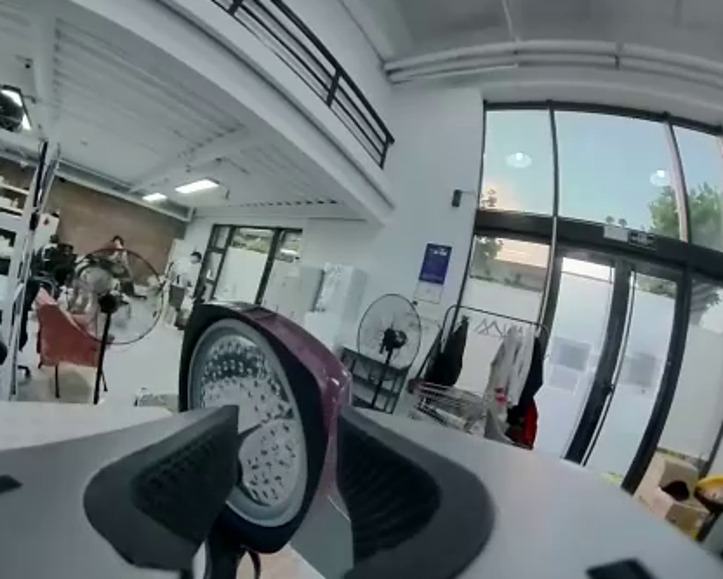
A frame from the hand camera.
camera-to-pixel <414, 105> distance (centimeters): 368
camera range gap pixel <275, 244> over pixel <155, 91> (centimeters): 312
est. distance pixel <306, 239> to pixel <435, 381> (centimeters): 277
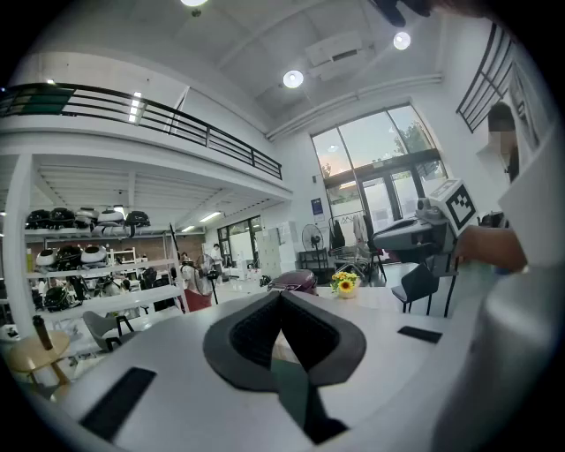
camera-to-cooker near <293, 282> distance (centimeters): 73
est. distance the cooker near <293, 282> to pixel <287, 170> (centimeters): 428
